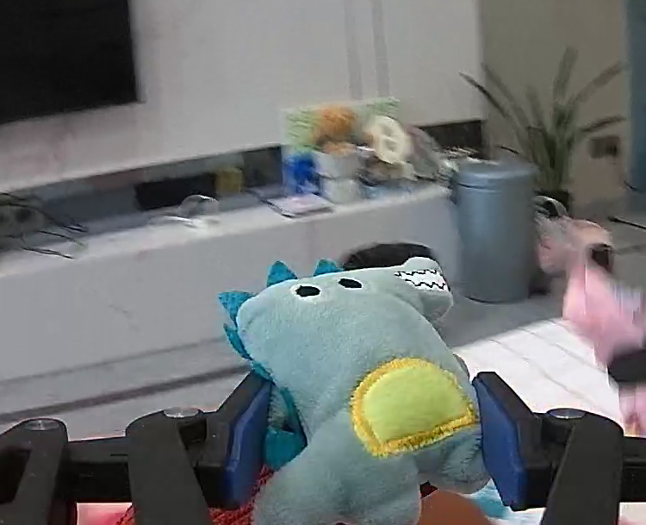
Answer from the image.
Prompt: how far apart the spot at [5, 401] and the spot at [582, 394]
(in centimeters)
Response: About 146.5 cm

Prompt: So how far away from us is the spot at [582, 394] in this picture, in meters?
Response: About 0.578 m

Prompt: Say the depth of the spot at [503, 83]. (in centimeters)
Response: About 219.3 cm

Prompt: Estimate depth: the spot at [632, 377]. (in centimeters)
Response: About 22.6 cm

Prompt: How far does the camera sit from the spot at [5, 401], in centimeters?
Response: About 152.8 cm

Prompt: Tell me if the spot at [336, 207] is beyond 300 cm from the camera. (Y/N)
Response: N

